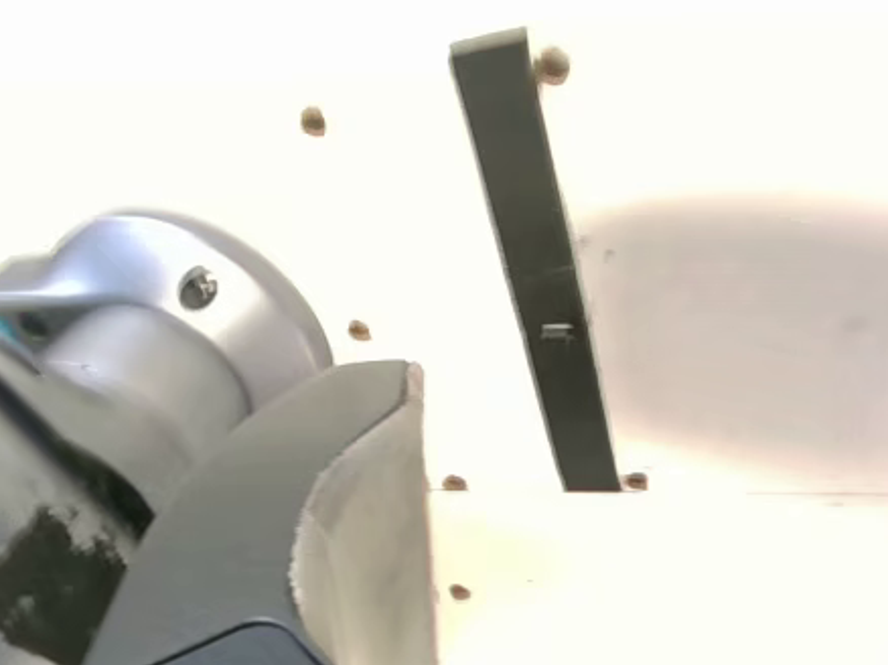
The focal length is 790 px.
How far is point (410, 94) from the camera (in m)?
0.196
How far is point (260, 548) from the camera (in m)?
0.081
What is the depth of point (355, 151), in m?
0.211
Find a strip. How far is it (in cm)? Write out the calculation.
Position in the image: (536, 260)
Edge pixels: (506, 273), (573, 259)
Apparent span = √((573 - 506)² + (273 - 259)²) = 68 px
Physical span ≈ 1.9 cm
Depth = focal length × physical span / apparent span = 790 × 1.9 / 68 = 22.1 cm
